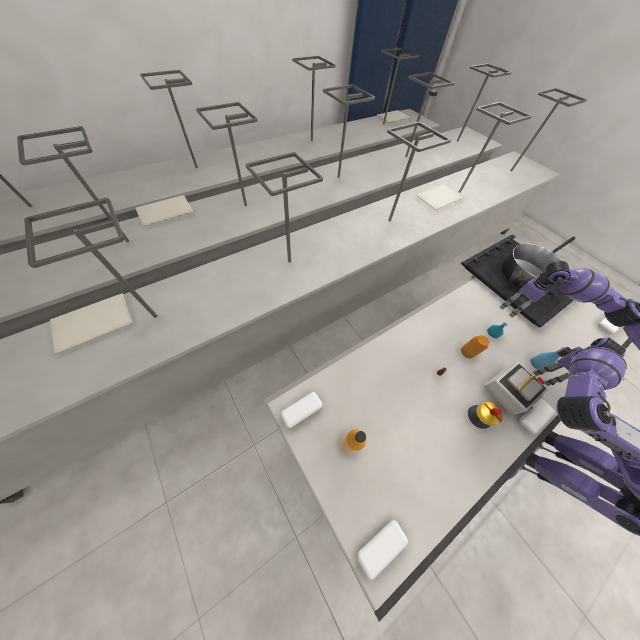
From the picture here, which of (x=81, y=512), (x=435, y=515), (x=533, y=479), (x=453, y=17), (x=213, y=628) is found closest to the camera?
(x=435, y=515)

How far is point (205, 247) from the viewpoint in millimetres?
1715

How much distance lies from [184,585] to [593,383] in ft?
7.03

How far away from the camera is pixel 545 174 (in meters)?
2.55

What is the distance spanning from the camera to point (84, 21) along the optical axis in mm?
1701

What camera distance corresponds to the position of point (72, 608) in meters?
1.31

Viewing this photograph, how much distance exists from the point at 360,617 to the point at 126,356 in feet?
6.19

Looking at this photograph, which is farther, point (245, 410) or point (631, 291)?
point (631, 291)

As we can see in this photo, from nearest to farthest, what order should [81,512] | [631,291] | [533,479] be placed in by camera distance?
[81,512] → [533,479] → [631,291]

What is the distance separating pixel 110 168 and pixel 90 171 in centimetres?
15.9

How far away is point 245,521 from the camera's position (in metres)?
1.54

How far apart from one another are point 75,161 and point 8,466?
2389 mm

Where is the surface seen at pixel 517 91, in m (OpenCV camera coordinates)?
(2.391, -2.767, 2.995)

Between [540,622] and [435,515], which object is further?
[540,622]

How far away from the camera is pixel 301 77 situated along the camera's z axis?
8.644 feet

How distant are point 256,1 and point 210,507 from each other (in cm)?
388.1

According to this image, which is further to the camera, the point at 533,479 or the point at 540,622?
the point at 533,479

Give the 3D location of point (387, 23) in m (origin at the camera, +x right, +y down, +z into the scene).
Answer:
(0.687, -3.020, 2.519)

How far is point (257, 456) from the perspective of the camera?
172.8cm

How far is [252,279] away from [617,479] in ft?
7.04

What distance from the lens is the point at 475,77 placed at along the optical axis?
326.9 centimetres

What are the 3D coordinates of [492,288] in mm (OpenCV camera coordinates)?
(1049, -192, 1505)

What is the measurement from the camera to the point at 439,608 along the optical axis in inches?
54.76
